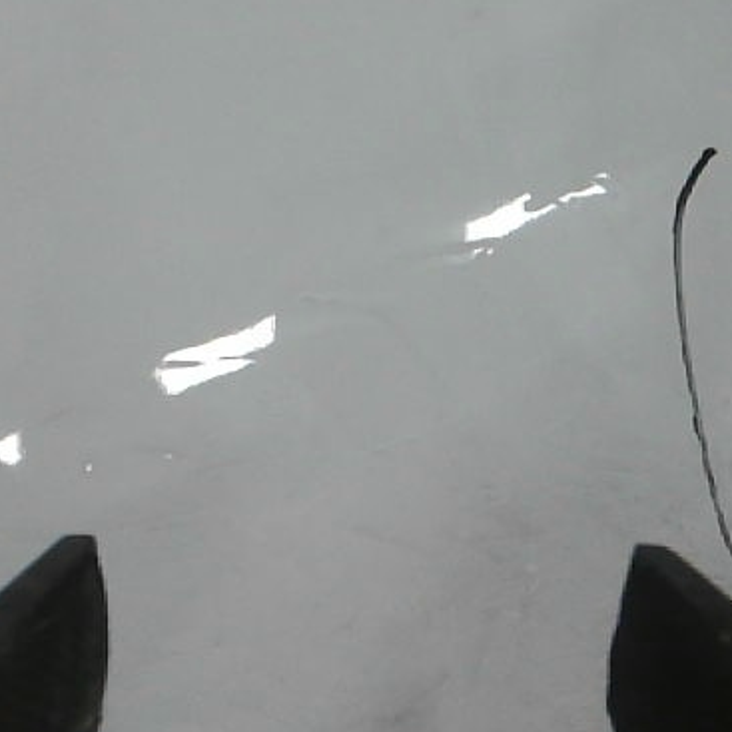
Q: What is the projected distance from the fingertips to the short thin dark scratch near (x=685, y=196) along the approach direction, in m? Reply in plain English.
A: Moving straight along its axis, the tool tip reaches the level of the short thin dark scratch near (x=685, y=196) after 0.155 m.
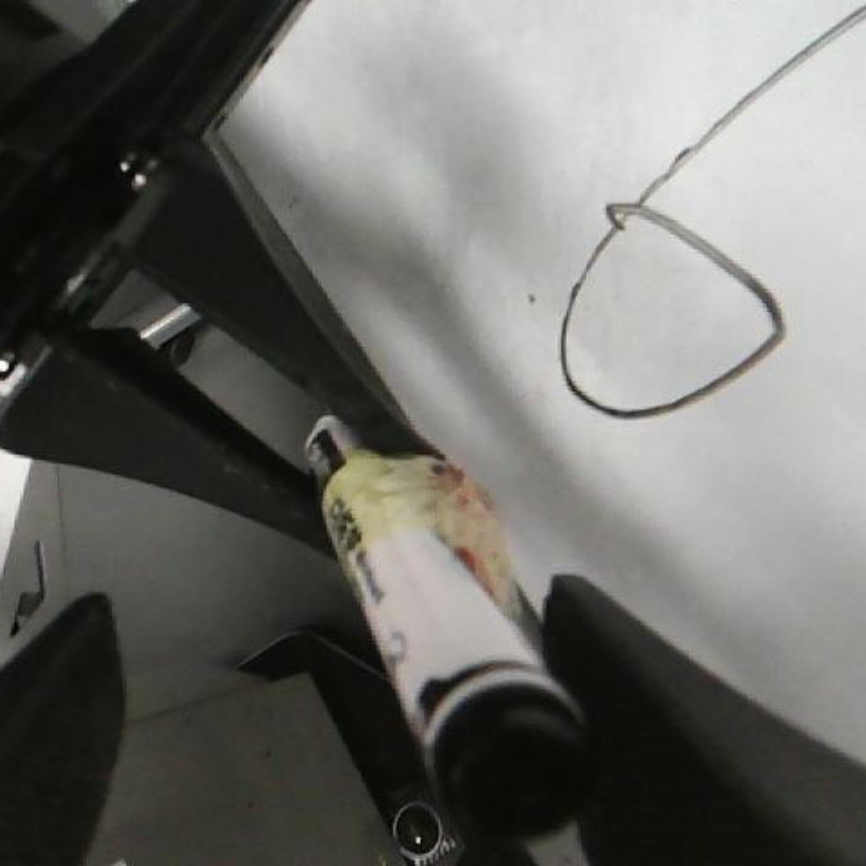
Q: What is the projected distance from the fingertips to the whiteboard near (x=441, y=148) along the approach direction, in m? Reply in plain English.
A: Moving straight along its axis, the tool tip reaches the level of the whiteboard near (x=441, y=148) after 0.193 m.
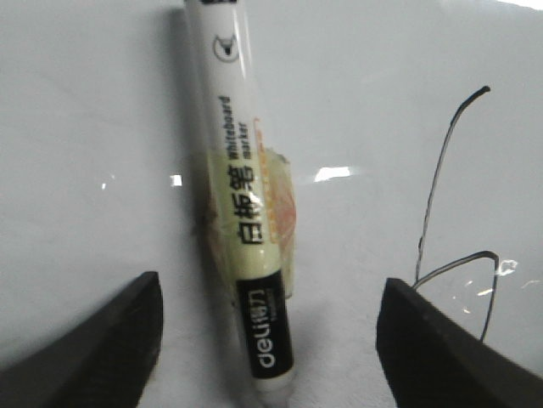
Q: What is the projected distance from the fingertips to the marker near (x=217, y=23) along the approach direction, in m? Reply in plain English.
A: Moving straight along its axis, the tool tip reaches the level of the marker near (x=217, y=23) after 0.012 m.
